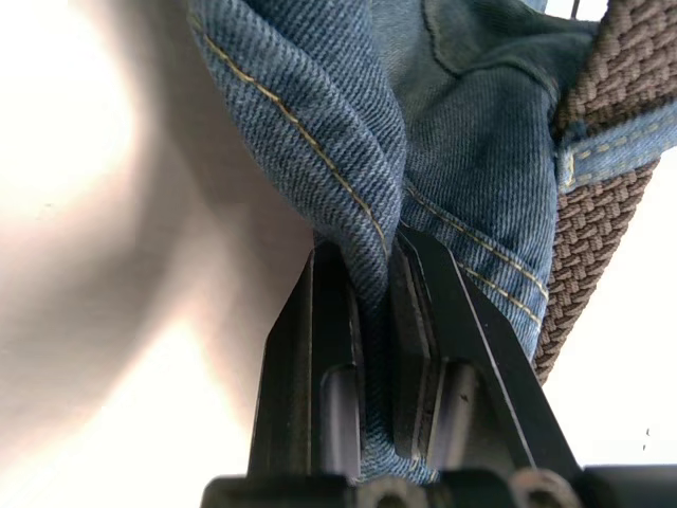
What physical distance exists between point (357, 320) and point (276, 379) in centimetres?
1.5

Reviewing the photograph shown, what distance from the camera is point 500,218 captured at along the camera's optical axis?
91 millimetres

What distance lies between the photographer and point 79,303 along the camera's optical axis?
0.08 m

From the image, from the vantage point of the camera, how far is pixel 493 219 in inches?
3.62

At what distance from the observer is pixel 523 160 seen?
0.09 metres

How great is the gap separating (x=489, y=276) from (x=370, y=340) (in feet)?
0.11

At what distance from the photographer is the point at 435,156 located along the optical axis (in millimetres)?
103

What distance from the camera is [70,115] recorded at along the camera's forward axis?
74 millimetres

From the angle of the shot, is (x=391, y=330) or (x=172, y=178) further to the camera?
(x=172, y=178)

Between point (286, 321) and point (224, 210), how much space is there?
1.52 inches

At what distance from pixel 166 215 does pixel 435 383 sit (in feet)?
0.21

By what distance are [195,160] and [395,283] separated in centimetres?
5.1

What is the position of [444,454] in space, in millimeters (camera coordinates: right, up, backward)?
(18, -33, -66)

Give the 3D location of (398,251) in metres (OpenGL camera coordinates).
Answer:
(0.011, 0.000, -0.072)

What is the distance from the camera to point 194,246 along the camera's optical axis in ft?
0.30

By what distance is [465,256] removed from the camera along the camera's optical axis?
0.09 metres

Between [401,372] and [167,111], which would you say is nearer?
[401,372]

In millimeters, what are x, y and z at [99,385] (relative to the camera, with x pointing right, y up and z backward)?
(-50, -29, -87)

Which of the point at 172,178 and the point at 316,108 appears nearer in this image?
the point at 316,108

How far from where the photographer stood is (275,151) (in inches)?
2.60
